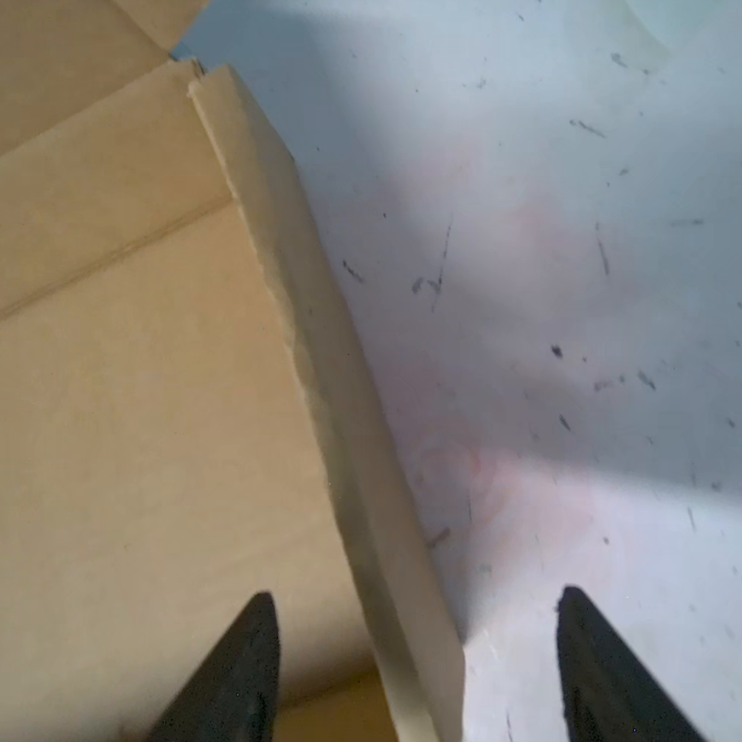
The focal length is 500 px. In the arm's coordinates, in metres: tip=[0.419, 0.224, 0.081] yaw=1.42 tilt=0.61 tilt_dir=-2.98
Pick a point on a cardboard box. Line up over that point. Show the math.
Cardboard box: pixel (32, 389)
Where the gripper would land: (414, 598)
Offset right in the image ≈ -0.155 m
Offset up in the image ≈ 0.040 m
Image right, in the arm's axes = (cos(yaw), sin(yaw)) = (cos(1.42), sin(1.42)) = (0.150, 0.989)
Image up, in the arm's axes = (-sin(yaw), cos(yaw)) = (-0.989, 0.150)
Move = offset right × image right + offset up × image up = -0.155 × (0.150, 0.989) + 0.040 × (-0.989, 0.150) = (-0.063, -0.147) m
Goal = tip + move = (0.419, 0.224) + (-0.063, -0.147) = (0.356, 0.077) m
Length of the move = √((-0.063)² + (-0.147)²) = 0.160 m
Lined up to begin with (within 0.02 m)? 0.160 ≥ 0.02, so no
